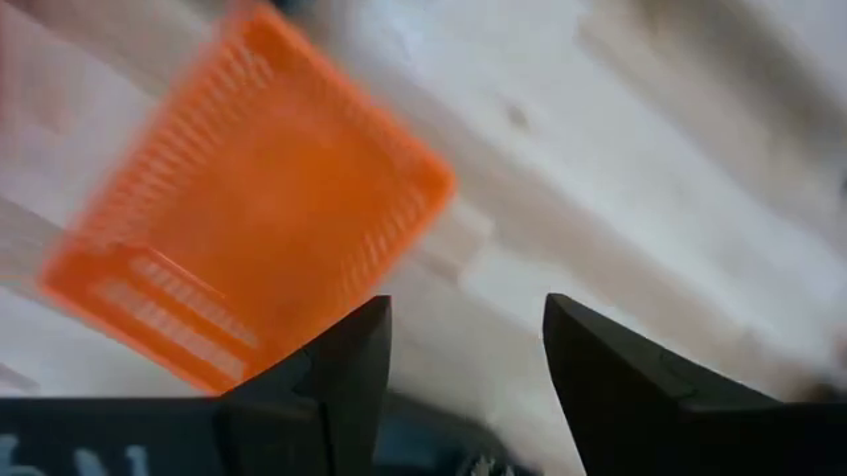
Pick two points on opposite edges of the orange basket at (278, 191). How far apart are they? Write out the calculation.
True size ≈ 17.6 cm
Opposite edges: (141, 351), (356, 91)
Apparent size = √((356 − 141)² + (351 − 91)²) = 337 px
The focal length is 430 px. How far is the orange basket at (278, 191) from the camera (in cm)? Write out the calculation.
Distance from the camera = focal length × true size ÷ apparent size = 430 × 17.6 ÷ 337 = 22.5 cm
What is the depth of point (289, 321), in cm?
25.2
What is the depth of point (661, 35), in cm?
25.4
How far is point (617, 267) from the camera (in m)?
0.287
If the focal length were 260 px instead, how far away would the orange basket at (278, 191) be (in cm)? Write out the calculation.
Distance from the camera = focal length × true size ÷ apparent size = 260 × 17.6 ÷ 337 = 13.6 cm
